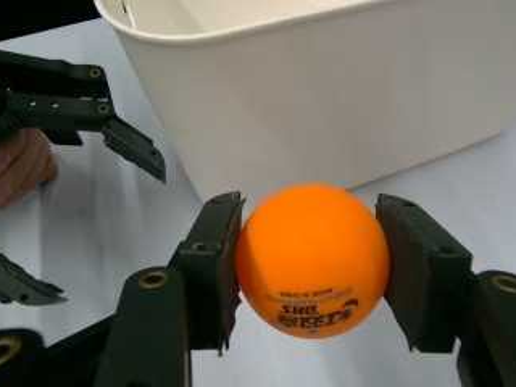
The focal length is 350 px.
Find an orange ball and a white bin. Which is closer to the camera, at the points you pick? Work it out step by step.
Orange ball: pixel (313, 258), depth ≈ 7.8 cm
White bin: pixel (305, 91), depth ≈ 14.1 cm
Compare the depths: 7.8 < 14.1
Closer to the camera: orange ball
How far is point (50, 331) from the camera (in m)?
0.210
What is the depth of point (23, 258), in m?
0.236
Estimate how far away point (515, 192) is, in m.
0.243
